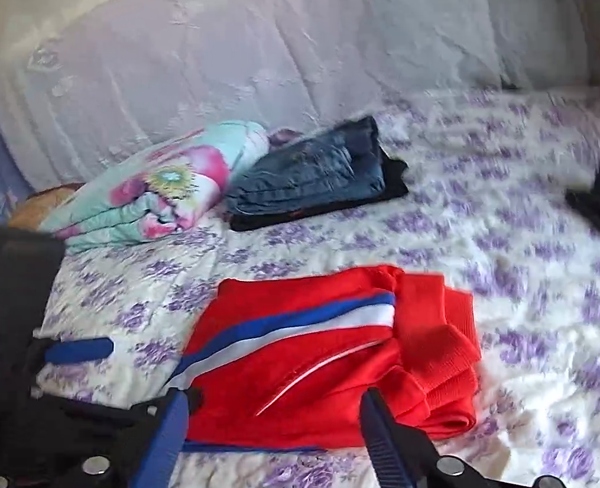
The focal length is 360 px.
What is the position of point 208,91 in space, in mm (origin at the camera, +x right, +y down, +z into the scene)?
(-225, -400, 859)

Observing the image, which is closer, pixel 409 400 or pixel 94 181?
pixel 409 400

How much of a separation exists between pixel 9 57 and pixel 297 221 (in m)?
1.152

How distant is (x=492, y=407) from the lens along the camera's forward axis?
184 mm

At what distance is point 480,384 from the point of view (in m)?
0.202

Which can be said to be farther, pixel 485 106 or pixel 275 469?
pixel 485 106

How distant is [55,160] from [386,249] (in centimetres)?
111.7

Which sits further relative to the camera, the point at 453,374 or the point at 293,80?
the point at 293,80

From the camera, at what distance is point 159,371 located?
28.8cm

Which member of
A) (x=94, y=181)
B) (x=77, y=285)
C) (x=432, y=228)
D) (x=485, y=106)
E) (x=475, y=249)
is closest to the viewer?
(x=475, y=249)

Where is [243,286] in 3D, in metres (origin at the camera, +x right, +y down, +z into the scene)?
(-0.054, 0.040, 0.344)

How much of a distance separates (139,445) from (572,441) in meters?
0.223

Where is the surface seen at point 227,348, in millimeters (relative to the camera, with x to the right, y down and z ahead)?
(-53, 77, 257)

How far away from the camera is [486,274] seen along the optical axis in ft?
1.052

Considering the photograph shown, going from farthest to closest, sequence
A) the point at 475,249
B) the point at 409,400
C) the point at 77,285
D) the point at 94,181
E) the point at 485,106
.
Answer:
the point at 94,181 → the point at 485,106 → the point at 77,285 → the point at 475,249 → the point at 409,400

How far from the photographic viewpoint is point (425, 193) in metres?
0.540

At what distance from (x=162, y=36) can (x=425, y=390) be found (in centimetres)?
96.7

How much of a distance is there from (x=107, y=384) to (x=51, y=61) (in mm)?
1050

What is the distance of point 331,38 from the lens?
74.3cm

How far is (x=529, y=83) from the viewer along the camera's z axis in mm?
646

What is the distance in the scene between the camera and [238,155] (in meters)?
0.736

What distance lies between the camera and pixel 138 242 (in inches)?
22.95

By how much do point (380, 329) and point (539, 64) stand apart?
30.92 inches
